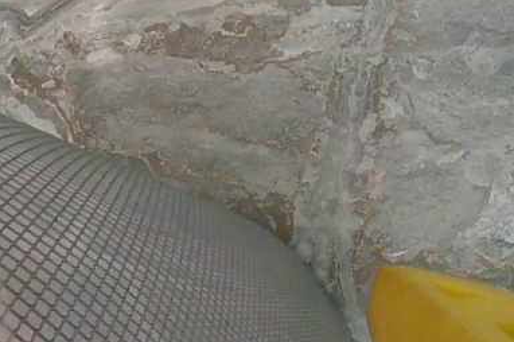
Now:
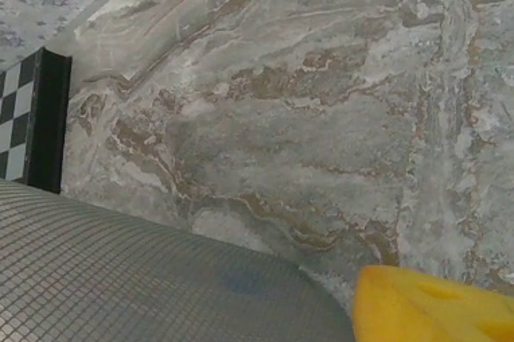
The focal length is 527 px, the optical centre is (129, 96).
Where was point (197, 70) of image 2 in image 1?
[108, 16]
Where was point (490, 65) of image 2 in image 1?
[403, 55]
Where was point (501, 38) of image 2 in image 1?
[416, 31]
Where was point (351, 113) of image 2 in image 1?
[265, 84]
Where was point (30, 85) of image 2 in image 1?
out of view
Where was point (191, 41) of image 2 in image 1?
out of view
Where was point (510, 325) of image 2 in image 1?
on the gripper
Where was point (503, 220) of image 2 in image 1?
[393, 203]
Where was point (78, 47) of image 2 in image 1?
out of view
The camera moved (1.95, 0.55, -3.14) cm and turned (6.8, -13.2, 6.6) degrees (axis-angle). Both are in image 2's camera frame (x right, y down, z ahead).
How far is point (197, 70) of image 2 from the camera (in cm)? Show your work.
In image 1: (108, 16)
Lens distortion: small
With the camera's turn undone = (108, 16) rotated by (-6.8, 13.2, -6.6) degrees = (225, 74)
Disparity in x = 225 − 197 = 28 px
Pixels from centre = 225 − 129 = 96 px
Depth = (focal length × move right − pixels from centre × move ahead) ÷ disparity = (527 × 1.95 − 96 × (-3.14)) ÷ 28 = (1027.65 − (-301.44)) ÷ 28 = 1329.09 ÷ 28 = 47.5 cm
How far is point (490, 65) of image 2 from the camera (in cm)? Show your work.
In image 1: (403, 55)
Lens distortion: small
With the camera's turn undone = (403, 55) rotated by (-6.8, 13.2, -6.6) degrees = (575, 72)
Disparity in x = 575 − 490 = 85 px
Pixels from centre = 575 − 129 = 446 px
Depth = (focal length × move right − pixels from centre × move ahead) ÷ disparity = (527 × 1.95 − 446 × (-3.14)) ÷ 85 = (1027.65 − (-1400.44)) ÷ 85 = 2428.09 ÷ 85 = 28.6 cm
